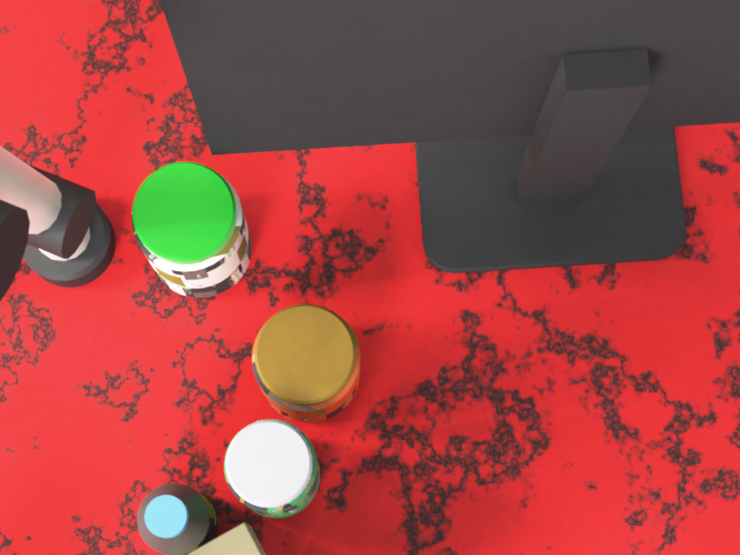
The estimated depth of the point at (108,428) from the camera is 44 inches.
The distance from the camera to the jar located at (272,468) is 40 inches.
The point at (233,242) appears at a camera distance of 42 inches.
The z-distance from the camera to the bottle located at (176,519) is 39 inches.
